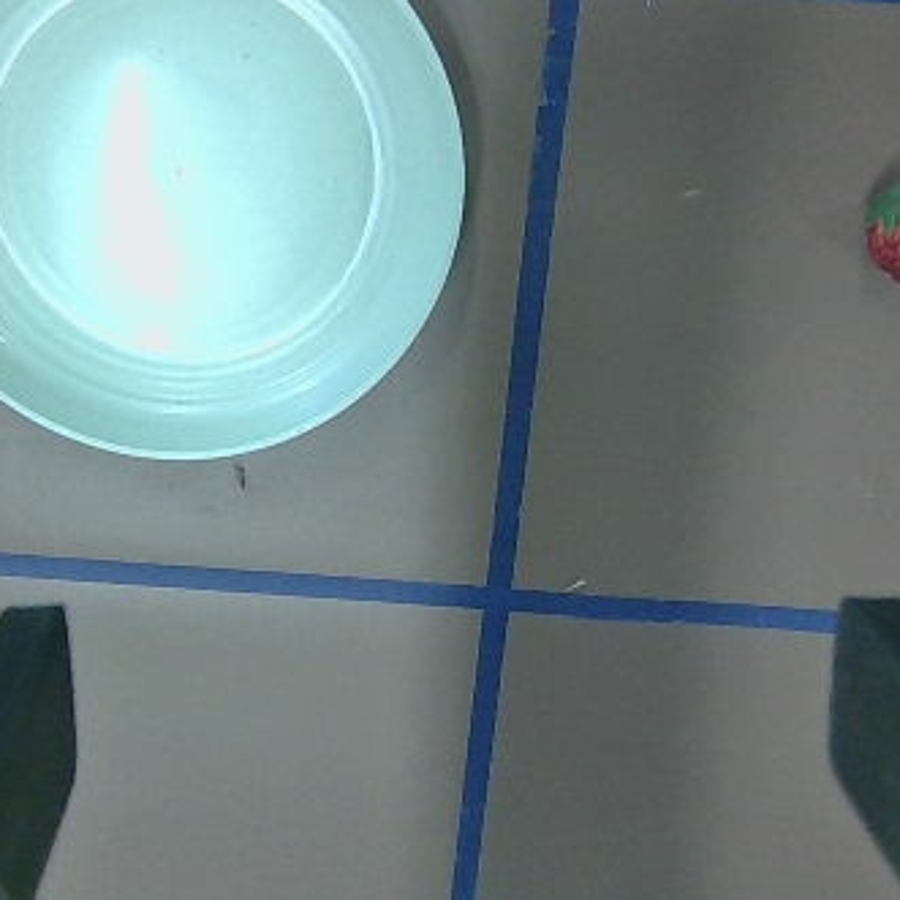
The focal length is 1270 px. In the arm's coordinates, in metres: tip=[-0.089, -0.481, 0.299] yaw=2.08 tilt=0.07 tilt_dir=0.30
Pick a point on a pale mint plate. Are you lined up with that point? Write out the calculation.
Pale mint plate: at (169, 145)
Spot straight below the gripper: (421, 211)
Offset right in the image ≈ -0.087 m
Offset up in the image ≈ 0.022 m
Image right, in the arm's axes = (cos(yaw), sin(yaw)) = (cos(2.08), sin(2.08)) = (-0.487, 0.873)
Image up, in the arm's axes = (-sin(yaw), cos(yaw)) = (-0.873, -0.487)
Move = offset right × image right + offset up × image up = -0.087 × (-0.487, 0.873) + 0.022 × (-0.873, -0.487) = (0.023, -0.087) m
New position = tip + move = (-0.089, -0.481) + (0.023, -0.087) = (-0.066, -0.568) m
Distance to move = √(0.023² + (-0.087)²) = 0.090 m
Lined up (within 0.02 m)? 0.090 ≥ 0.02, so no
